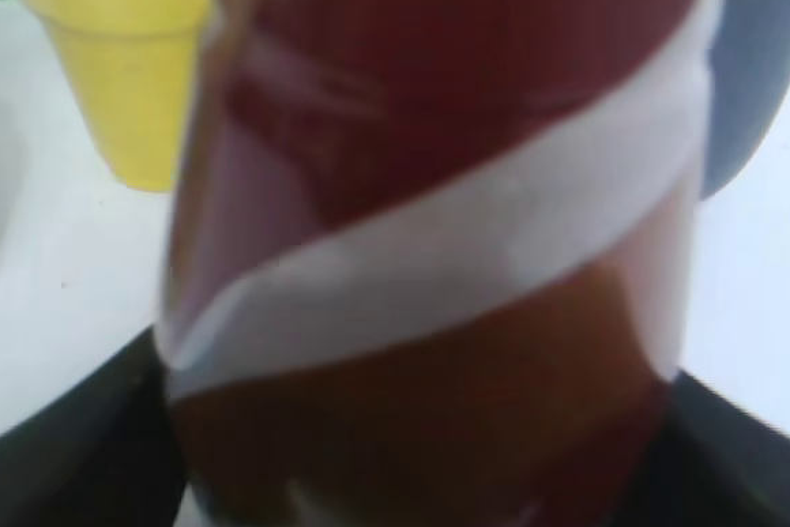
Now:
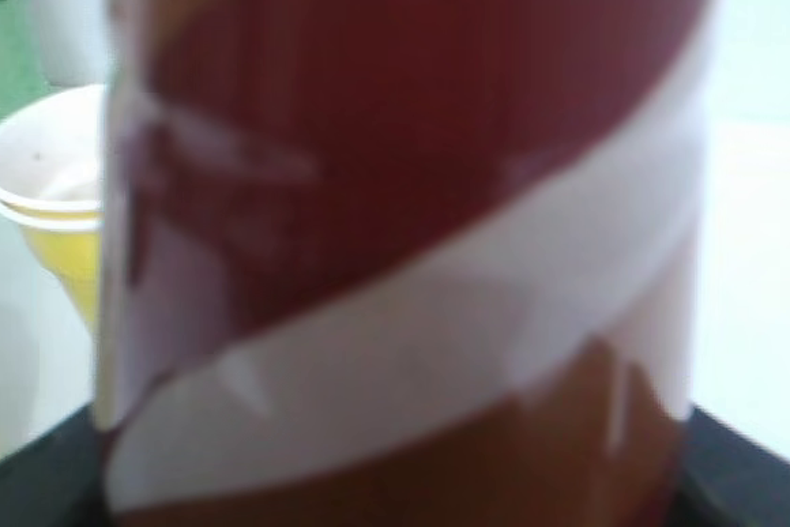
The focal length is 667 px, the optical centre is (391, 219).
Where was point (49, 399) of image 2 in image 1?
[30, 203]
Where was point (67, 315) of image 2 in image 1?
[64, 113]
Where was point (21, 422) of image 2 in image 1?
out of view
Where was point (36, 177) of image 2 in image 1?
out of view
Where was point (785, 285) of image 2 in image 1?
out of view
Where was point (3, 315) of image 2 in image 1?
out of view
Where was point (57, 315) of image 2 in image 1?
[52, 112]
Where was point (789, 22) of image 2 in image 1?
out of view
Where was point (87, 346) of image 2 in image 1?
[86, 150]
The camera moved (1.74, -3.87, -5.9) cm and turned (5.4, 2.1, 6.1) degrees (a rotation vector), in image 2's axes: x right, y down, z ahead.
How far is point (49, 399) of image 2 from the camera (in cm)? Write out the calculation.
In image 1: (30, 203)
Lens distortion: small
Without the rotation = (30, 203) rotated by (-5.4, -2.1, -6.1) degrees = (0, 307)
Shift in y = 307 - 399 = -92 px
Pixels from centre = 307 - 219 = 88 px
Depth = (focal length * move down - pixels from centre * move ahead) / shift = (667 * (-3.87) - 88 * (-5.9)) / (-92) = (-2581.29 - (-519.2)) / (-92) = -2062.09 / (-92) = 22.4 cm
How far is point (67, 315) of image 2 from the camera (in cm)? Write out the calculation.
In image 1: (64, 113)
Lens distortion: small
Without the rotation = (64, 113) rotated by (-5.4, -2.1, -6.1) degrees = (30, 212)
Shift in y = 212 - 315 = -103 px
Pixels from centre = 212 - 219 = -7 px
Depth = (focal length * move down - pixels from centre * move ahead) / shift = (667 * (-3.87) - (-7) * (-5.9)) / (-103) = (-2581.29 - 41.3) / (-103) = -2622.59 / (-103) = 25.5 cm
